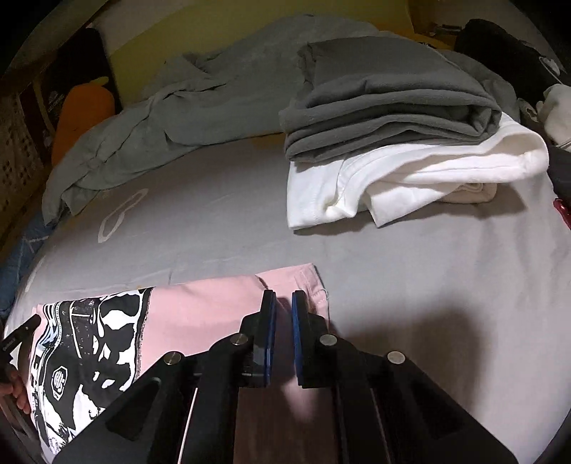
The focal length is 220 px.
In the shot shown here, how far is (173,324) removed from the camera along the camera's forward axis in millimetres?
120

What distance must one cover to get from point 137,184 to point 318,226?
428mm

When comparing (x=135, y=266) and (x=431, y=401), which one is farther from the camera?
(x=135, y=266)

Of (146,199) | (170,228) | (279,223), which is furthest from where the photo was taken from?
(146,199)

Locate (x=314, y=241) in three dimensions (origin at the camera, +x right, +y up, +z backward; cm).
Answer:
(2.2, -0.1, -15.8)

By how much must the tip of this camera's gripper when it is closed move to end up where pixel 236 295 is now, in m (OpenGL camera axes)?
(-0.031, 0.003, 0.001)

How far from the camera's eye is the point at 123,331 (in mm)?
125

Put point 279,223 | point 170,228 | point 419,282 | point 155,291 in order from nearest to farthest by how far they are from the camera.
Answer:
1. point 419,282
2. point 155,291
3. point 279,223
4. point 170,228

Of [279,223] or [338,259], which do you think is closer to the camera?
[338,259]

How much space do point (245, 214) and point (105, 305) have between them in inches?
6.52

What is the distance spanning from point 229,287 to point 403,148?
14.6 centimetres

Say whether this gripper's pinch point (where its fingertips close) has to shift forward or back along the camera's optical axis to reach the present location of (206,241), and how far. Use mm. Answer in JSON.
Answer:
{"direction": "forward", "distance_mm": 61}

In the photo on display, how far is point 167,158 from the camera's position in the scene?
15.99 inches

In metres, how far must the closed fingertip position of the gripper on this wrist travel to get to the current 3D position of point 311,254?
0.038

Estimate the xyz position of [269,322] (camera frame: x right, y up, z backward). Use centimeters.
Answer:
(-0.7, -3.7, -9.4)

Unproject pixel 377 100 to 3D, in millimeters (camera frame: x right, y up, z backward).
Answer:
(59, 89, -108)

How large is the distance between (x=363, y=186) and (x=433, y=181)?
50 millimetres

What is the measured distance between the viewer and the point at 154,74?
1.854 ft

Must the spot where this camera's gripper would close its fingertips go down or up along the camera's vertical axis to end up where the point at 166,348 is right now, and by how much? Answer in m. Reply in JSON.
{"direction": "down", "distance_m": 0.031}

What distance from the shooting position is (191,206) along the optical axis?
0.245 metres

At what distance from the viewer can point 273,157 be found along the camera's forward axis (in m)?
0.277

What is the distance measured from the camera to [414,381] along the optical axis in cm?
5.2

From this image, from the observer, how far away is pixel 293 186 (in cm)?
16.8

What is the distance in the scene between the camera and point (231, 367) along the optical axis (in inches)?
2.52

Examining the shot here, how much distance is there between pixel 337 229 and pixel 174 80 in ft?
2.614

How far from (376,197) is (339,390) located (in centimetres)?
12.0

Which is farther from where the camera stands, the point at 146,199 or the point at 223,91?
the point at 223,91
